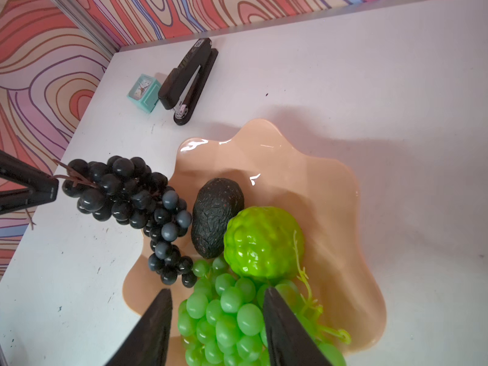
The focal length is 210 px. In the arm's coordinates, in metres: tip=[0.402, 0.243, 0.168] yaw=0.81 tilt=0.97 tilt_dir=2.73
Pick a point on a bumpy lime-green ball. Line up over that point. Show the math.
Bumpy lime-green ball: pixel (262, 230)
Spot straight below the gripper: (281, 287)
Error right in the picture: about 0.006 m (measured parallel to the ground, though from here the point appears left of the landing spot)
Error up in the picture: about 0.042 m
Picture right, in the arm's axes = (cos(yaw), sin(yaw)) = (cos(0.81), sin(0.81)) = (0.689, 0.724)
Picture up, in the arm's axes = (-sin(yaw), cos(yaw)) = (-0.724, 0.689)
Move = error right * picture right + error up * picture up = 0.006 * (0.689, 0.724) + 0.042 * (-0.724, 0.689) = (-0.026, 0.033) m
Target = tip + move = (0.402, 0.243) + (-0.026, 0.033) = (0.376, 0.276) m
Distance to move = sqrt((-0.026)^2 + 0.033^2) = 0.042 m
Lined up before the move (within 0.02 m)? 0.042 >= 0.02, so no
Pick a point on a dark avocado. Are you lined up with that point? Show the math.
Dark avocado: pixel (220, 197)
Spot straight below the gripper: (281, 287)
Error right in the picture: about -0.040 m
Error up in the picture: about 0.081 m
Picture right, in the arm's axes = (cos(yaw), sin(yaw)) = (cos(0.81), sin(0.81)) = (0.689, 0.724)
Picture up, in the arm's axes = (-sin(yaw), cos(yaw)) = (-0.724, 0.689)
Move = error right * picture right + error up * picture up = -0.040 * (0.689, 0.724) + 0.081 * (-0.724, 0.689) = (-0.086, 0.027) m
Target = tip + move = (0.402, 0.243) + (-0.086, 0.027) = (0.316, 0.270) m
Distance to move = sqrt((-0.086)^2 + 0.027^2) = 0.090 m
Lined up (within 0.02 m)? 0.090 >= 0.02, so no
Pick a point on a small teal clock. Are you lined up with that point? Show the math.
Small teal clock: pixel (142, 94)
Spot straight below the gripper: (281, 287)
Error right in the picture: about -0.224 m
Error up in the picture: about 0.329 m
Picture right, in the arm's axes = (cos(yaw), sin(yaw)) = (cos(0.81), sin(0.81)) = (0.689, 0.724)
Picture up, in the arm's axes = (-sin(yaw), cos(yaw)) = (-0.724, 0.689)
Move = error right * picture right + error up * picture up = -0.224 * (0.689, 0.724) + 0.329 * (-0.724, 0.689) = (-0.393, 0.065) m
Target = tip + move = (0.402, 0.243) + (-0.393, 0.065) = (0.009, 0.308) m
Distance to move = sqrt((-0.393)^2 + 0.065^2) = 0.398 m
Lined up (within 0.02 m)? 0.398 >= 0.02, so no
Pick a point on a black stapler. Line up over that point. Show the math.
Black stapler: pixel (179, 94)
Spot straight below the gripper: (281, 287)
Error right in the picture: about -0.121 m
Error up in the picture: about 0.270 m
Picture right, in the arm's axes = (cos(yaw), sin(yaw)) = (cos(0.81), sin(0.81)) = (0.689, 0.724)
Picture up, in the arm's axes = (-sin(yaw), cos(yaw)) = (-0.724, 0.689)
Move = error right * picture right + error up * picture up = -0.121 * (0.689, 0.724) + 0.270 * (-0.724, 0.689) = (-0.279, 0.098) m
Target = tip + move = (0.402, 0.243) + (-0.279, 0.098) = (0.123, 0.341) m
Distance to move = sqrt((-0.279)^2 + 0.098^2) = 0.296 m
Lined up before the move (within 0.02 m)? 0.296 >= 0.02, so no
